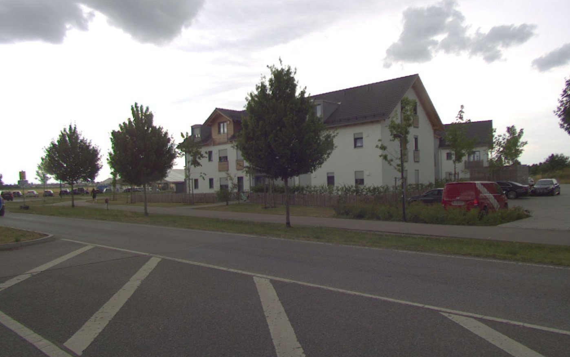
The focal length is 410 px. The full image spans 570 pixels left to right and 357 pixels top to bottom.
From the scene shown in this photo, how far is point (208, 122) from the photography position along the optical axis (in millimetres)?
43168

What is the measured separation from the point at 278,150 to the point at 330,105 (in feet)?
65.1

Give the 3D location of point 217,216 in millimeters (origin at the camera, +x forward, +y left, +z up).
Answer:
(25636, 4268, -2348)

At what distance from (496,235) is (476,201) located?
16.8ft

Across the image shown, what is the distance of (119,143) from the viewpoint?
24.2 m

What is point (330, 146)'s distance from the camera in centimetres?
1731

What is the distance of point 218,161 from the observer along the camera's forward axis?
141ft

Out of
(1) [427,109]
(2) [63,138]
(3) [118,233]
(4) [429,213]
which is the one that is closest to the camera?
(3) [118,233]

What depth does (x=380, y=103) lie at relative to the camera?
105 ft

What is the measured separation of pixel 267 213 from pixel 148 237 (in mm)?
13713

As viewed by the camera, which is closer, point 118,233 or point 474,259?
point 474,259

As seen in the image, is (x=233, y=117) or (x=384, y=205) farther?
(x=233, y=117)

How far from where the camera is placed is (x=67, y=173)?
32188mm

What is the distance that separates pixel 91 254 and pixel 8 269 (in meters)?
1.91

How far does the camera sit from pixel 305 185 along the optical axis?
116 feet

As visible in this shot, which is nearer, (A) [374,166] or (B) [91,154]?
(A) [374,166]

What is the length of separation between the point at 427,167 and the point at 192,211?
21.0 m

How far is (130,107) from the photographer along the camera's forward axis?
996 inches

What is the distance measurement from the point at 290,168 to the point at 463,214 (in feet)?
29.3

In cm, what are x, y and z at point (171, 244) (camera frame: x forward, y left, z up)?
(1102, 309, -174)

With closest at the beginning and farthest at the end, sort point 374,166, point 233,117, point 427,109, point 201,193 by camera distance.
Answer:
point 374,166
point 427,109
point 233,117
point 201,193

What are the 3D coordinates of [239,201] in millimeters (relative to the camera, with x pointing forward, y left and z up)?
(35668, 4014, -1985)

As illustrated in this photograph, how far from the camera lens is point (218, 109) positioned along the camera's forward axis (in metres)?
42.2
